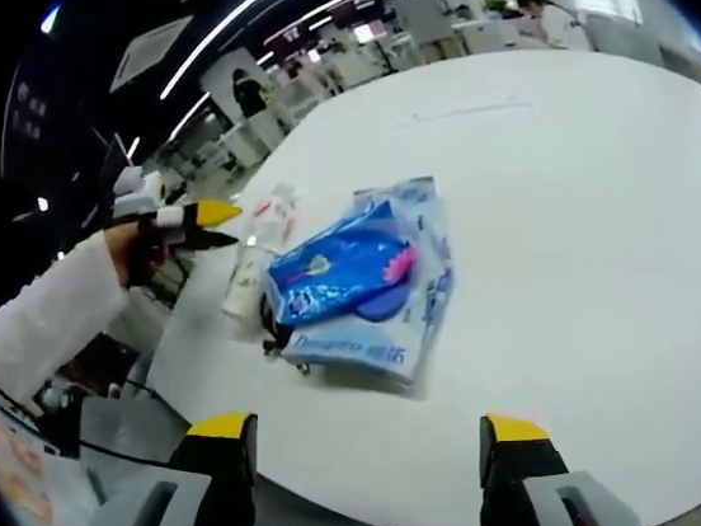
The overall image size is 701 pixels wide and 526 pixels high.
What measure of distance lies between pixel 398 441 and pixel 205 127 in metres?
5.360

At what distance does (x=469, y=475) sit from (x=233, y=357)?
29.2 cm

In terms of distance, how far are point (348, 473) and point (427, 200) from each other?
0.886 ft

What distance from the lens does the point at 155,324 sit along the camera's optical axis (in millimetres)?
1366

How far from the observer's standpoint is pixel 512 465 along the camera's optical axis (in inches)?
2.07

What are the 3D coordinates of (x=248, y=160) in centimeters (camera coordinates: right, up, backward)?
(-166.5, 169.9, -395.3)

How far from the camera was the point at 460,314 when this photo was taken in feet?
0.643

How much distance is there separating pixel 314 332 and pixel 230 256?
0.347 m

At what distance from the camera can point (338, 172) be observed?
46.3cm

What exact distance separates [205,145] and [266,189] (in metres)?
4.540

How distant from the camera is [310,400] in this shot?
0.702ft

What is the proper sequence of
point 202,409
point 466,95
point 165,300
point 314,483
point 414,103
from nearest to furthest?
point 314,483, point 202,409, point 466,95, point 414,103, point 165,300

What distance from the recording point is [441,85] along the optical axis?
21.83 inches

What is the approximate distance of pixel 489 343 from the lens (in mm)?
170

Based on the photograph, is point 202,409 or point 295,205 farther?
point 295,205

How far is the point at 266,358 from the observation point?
27.2cm

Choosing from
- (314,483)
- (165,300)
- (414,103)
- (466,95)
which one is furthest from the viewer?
(165,300)

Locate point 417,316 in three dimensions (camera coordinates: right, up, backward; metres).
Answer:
(0.051, -0.041, -0.199)

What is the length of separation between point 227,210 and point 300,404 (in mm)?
218

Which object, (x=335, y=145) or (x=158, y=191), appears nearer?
(x=158, y=191)

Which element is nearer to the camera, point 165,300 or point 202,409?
point 202,409

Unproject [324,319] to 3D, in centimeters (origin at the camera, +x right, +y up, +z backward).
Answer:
(-2.2, -4.8, -22.3)

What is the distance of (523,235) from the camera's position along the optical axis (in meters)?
0.206
